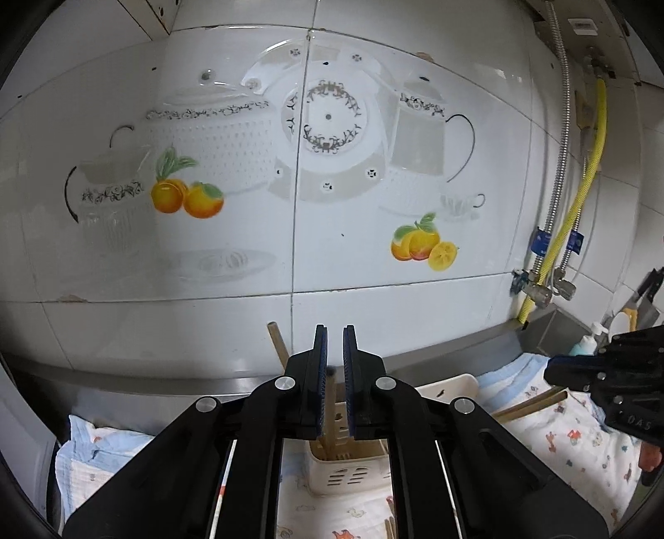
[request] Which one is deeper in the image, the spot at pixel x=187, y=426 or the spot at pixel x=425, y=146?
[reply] spot at pixel x=425, y=146
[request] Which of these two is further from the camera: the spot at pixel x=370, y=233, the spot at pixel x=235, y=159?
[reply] spot at pixel x=370, y=233
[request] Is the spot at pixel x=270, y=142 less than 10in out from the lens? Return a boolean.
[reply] True
